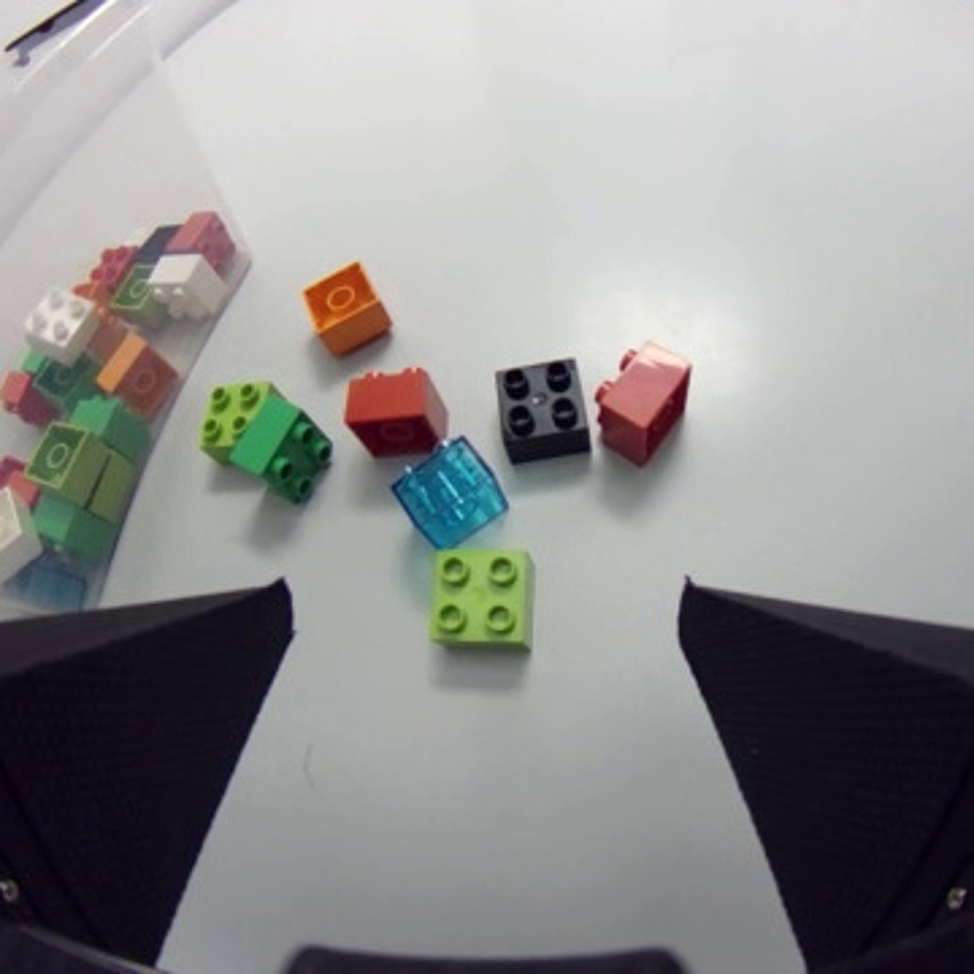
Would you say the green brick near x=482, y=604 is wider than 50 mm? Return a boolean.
False
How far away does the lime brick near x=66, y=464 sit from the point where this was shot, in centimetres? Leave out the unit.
22
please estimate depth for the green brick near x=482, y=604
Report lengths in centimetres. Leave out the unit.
20
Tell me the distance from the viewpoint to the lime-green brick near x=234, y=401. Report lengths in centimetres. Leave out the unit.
26
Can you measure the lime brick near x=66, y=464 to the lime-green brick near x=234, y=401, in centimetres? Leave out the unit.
8
